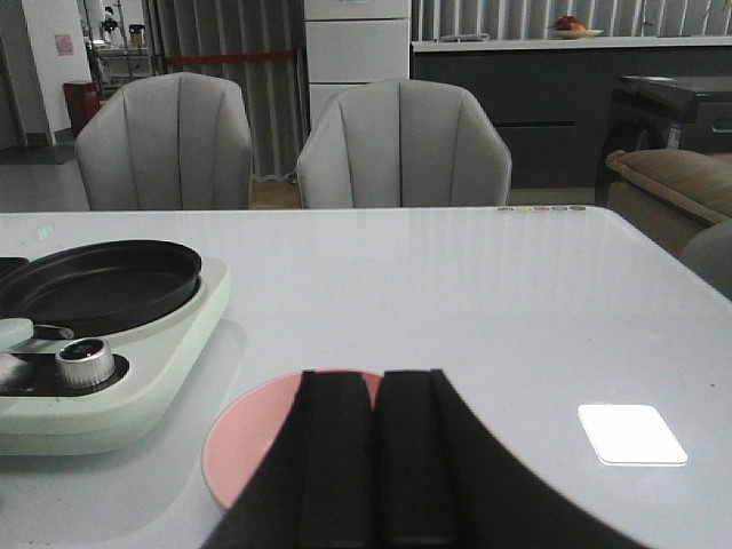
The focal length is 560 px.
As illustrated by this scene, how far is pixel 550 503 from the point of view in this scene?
0.077 meters

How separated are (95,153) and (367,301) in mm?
1227

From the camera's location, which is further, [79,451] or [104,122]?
[104,122]

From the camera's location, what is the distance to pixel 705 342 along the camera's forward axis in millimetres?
522

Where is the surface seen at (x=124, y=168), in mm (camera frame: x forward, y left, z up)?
(1598, 672, 261)

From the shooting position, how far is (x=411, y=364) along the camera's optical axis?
0.497 meters

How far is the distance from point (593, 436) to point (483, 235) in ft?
1.422

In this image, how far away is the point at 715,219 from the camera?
1.224 meters

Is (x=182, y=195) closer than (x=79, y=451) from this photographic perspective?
No

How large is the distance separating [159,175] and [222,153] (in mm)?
227

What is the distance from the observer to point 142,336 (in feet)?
1.402

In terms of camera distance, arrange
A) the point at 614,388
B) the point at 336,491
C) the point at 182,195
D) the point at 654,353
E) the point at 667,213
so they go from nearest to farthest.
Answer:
1. the point at 336,491
2. the point at 614,388
3. the point at 654,353
4. the point at 667,213
5. the point at 182,195

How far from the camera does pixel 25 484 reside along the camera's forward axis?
0.370m

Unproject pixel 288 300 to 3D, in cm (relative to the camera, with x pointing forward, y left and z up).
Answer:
(61.9, 8.1, -4.3)

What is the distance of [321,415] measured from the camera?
10.2 centimetres

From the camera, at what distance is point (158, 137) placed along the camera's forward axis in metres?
1.611

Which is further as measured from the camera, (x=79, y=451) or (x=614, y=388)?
(x=614, y=388)

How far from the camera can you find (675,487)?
35.9cm

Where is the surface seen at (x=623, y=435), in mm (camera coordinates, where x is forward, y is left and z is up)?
(406, -187, -124)

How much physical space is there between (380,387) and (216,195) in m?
1.554

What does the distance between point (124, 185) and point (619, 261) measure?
4.464 ft

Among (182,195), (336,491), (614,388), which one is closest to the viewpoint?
(336,491)
